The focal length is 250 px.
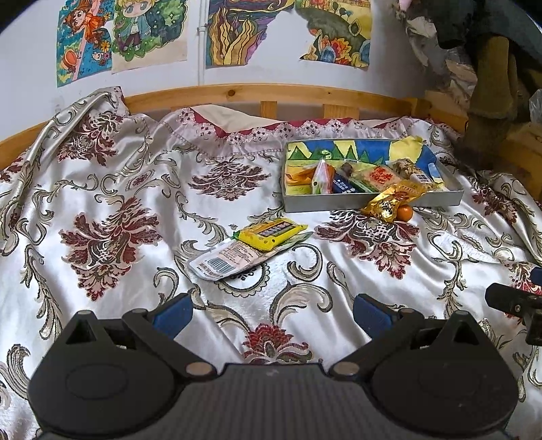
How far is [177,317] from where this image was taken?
0.370 ft

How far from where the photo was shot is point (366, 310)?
0.120m

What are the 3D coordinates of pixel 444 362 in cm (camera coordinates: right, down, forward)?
(4.8, 3.6, 5.2)

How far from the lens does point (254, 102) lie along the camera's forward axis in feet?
2.085

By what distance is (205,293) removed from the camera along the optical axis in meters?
0.255

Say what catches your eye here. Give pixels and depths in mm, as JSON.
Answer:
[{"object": "grey tray", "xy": [327, 203], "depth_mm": 409}, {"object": "small orange", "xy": [403, 213], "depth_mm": 354}, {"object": "yellow packet", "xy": [270, 233], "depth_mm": 335}, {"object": "white packet", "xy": [227, 259], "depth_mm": 300}, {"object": "wooden bed rail", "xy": [271, 92], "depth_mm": 627}, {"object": "floral satin bedspread", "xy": [112, 237], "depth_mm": 299}]

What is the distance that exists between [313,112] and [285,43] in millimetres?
243

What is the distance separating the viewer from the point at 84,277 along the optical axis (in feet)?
0.751

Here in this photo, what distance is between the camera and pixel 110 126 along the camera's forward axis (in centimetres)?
42.1

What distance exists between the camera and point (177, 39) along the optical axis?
533mm

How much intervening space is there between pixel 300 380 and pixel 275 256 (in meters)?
0.241

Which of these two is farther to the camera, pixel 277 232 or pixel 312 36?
pixel 312 36

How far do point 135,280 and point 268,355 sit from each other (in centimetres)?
15.5

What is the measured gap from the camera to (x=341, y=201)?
40.4 centimetres

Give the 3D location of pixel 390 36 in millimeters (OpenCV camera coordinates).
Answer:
(397, -677, 580)

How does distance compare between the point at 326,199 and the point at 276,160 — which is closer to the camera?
the point at 326,199

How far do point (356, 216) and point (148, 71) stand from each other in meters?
0.719

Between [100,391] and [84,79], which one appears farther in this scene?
[84,79]
